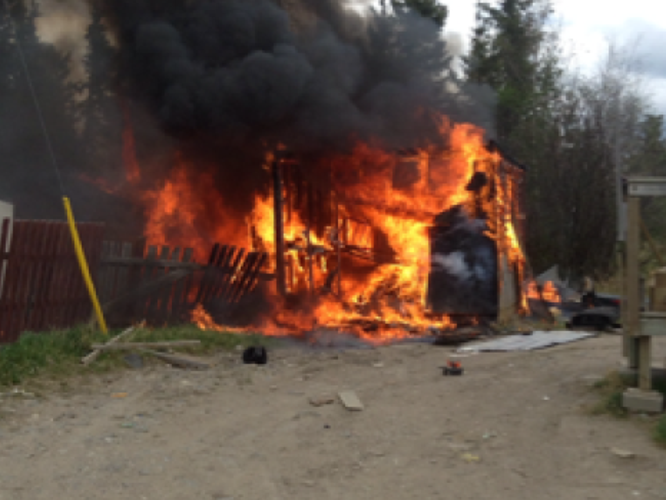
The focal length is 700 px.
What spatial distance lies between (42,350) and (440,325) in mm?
7137

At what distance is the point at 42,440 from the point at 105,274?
438 centimetres

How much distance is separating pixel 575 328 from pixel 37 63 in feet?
41.8

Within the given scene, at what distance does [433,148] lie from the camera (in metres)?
13.0

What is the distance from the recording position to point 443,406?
6.52 meters

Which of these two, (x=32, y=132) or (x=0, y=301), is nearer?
(x=0, y=301)

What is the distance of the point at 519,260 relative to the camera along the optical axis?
45.4ft

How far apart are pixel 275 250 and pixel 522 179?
5715mm

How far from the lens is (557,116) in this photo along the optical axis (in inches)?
858

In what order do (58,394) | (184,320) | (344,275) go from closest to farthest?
(58,394) < (184,320) < (344,275)

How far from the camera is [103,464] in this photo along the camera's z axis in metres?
4.98

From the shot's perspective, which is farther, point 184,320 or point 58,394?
point 184,320

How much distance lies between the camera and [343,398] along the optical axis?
680 centimetres

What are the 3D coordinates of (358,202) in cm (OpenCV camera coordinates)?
(51, -94, 1383)

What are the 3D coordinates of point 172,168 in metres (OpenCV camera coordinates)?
(-3.25, -1.65, 14.12)

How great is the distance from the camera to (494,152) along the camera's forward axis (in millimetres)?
12729

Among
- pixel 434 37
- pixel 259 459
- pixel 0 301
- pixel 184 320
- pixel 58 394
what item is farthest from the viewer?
pixel 434 37

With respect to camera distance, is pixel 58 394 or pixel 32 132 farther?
pixel 32 132

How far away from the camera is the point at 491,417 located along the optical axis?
6037 mm

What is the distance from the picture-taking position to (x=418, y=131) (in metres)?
13.4

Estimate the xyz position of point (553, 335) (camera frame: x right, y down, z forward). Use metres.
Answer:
(3.30, 1.29, 10.38)

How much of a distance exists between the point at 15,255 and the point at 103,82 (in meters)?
7.42

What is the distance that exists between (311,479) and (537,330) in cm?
842
